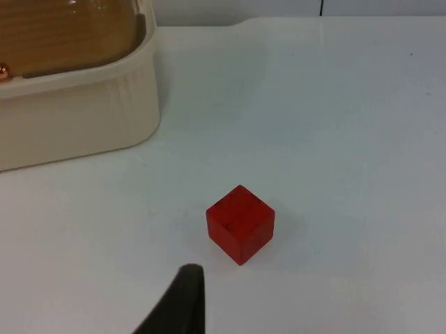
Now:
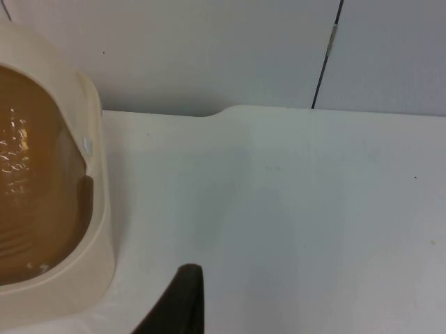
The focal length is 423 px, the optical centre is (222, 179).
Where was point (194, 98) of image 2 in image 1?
[219, 11]
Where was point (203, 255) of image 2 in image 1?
[233, 109]
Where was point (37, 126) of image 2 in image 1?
out of view
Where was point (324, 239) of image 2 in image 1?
[336, 95]
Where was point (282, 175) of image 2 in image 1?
[298, 58]
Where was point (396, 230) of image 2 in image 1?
[399, 86]
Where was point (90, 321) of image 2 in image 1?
[142, 152]
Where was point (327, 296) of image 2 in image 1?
[339, 129]
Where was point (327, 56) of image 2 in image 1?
out of view
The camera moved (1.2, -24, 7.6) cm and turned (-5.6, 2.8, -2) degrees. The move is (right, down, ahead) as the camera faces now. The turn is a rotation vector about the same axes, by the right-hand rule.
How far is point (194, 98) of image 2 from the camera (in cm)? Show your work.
Match in image 1: (219, 11)
Lens distortion: small
Without the rotation = (219, 11) rotated by (5.6, -2.8, 2) degrees = (205, -40)
Disparity in y = -40 - 98 = -138 px
Pixels from centre = -40 - 179 = -219 px
Depth = (focal length * move down - pixels from centre * move ahead) / disparity = (423 * (-24) - (-219) * 7.6) / (-138) = (-10152 - (-1664.4)) / (-138) = -8487.6 / (-138) = 61.5 cm
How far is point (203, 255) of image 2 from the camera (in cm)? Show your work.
Match in image 1: (233, 109)
Lens distortion: small
Without the rotation = (233, 109) rotated by (5.6, -2.8, 2) degrees = (216, 66)
Disparity in y = 66 - 255 = -189 px
Pixels from centre = 66 - 179 = -113 px
Depth = (focal length * move down - pixels from centre * move ahead) / disparity = (423 * (-24) - (-113) * 7.6) / (-189) = (-10152 - (-858.8)) / (-189) = -9293.2 / (-189) = 49.2 cm
